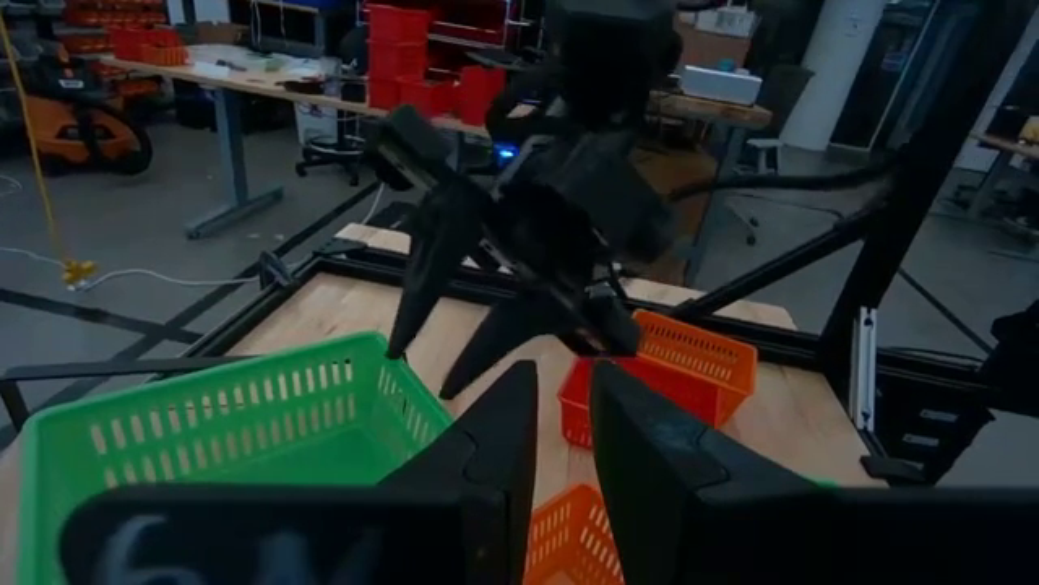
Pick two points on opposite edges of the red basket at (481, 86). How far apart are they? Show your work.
Actual span ≈ 22.9 cm
Opposite edges: (477, 124), (484, 67)
Apparent span = √((484 - 477)² + (124 - 67)²) = 57 px
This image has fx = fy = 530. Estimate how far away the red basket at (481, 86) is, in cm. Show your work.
Distance from the camera = focal length × actual span / apparent span = 530 × 22.9 / 57 = 212.9 cm
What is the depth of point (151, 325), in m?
2.006
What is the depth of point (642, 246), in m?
0.249
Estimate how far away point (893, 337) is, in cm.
272.7
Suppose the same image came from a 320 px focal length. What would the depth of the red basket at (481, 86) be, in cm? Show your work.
Distance from the camera = focal length × actual span / apparent span = 320 × 22.9 / 57 = 128.6 cm
